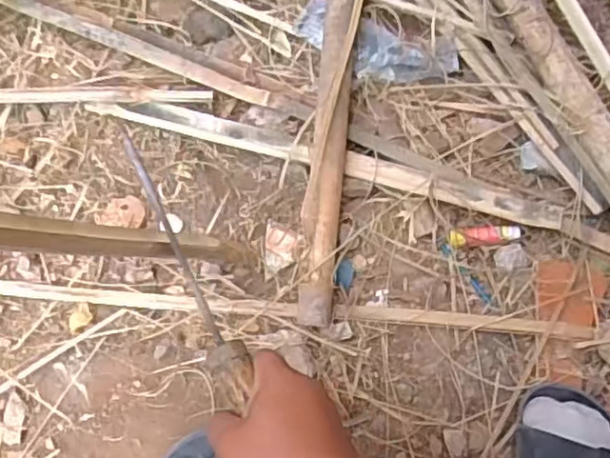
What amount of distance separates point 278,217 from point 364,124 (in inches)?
5.46

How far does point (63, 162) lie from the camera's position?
725mm

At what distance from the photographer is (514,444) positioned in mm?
617

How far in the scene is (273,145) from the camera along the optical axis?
0.70m

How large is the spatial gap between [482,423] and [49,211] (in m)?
0.51

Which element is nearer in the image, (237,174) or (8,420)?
(8,420)

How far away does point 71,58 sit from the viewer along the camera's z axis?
742mm

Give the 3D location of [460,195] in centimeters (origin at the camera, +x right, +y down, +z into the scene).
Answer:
(16.2, -3.3, 66.6)

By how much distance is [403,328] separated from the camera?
66.9 cm

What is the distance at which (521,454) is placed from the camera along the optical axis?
0.59 m

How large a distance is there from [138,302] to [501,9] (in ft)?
1.63

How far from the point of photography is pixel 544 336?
64.6cm

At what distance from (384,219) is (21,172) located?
0.40 m

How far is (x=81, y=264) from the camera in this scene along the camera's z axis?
695mm

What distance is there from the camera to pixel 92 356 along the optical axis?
0.67 m

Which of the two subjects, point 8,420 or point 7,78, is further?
point 7,78

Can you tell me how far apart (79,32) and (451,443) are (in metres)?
0.59

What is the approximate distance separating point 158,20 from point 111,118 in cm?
12.2

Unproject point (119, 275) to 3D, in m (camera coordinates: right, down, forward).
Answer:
(-0.198, 0.052, 0.689)

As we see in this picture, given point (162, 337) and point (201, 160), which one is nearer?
point (162, 337)

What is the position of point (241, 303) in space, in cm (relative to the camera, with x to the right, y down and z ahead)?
(-6.6, 7.9, 66.7)
